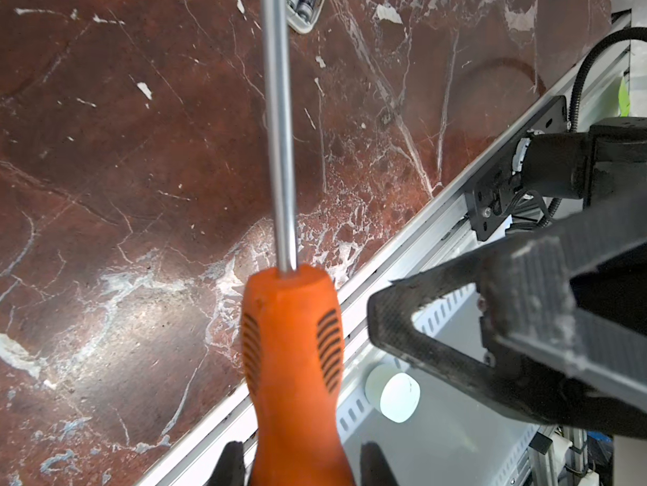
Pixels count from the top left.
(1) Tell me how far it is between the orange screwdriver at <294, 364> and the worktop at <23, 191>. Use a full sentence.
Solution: The orange screwdriver at <294, 364> and the worktop at <23, 191> are 168 millimeters apart.
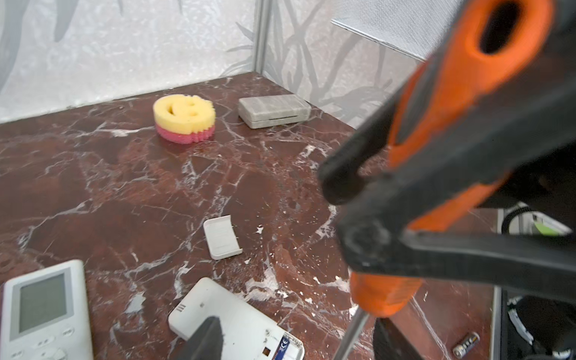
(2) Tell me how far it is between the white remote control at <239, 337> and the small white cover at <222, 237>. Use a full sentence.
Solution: The white remote control at <239, 337> and the small white cover at <222, 237> are 119 millimeters apart.
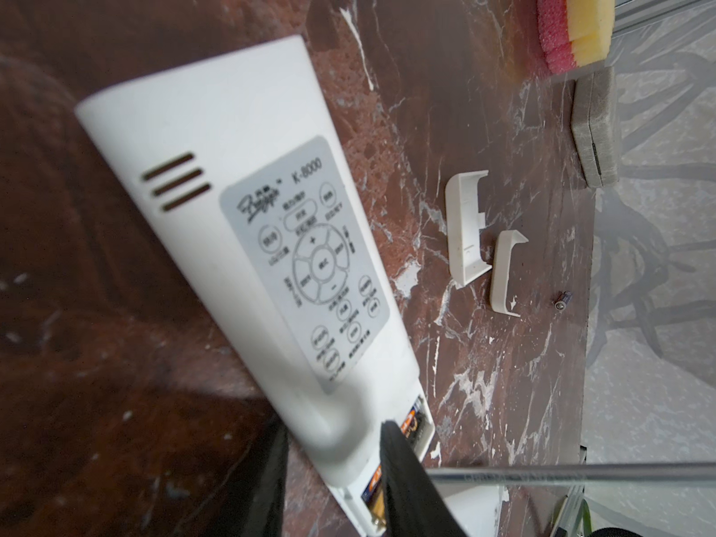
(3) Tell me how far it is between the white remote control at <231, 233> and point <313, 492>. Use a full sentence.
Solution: The white remote control at <231, 233> and point <313, 492> are 95 millimeters apart.
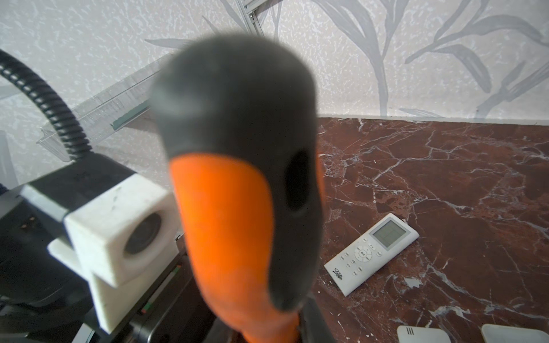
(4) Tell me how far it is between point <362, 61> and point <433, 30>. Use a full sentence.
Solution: Point <362, 61> and point <433, 30> are 157 millimeters apart.
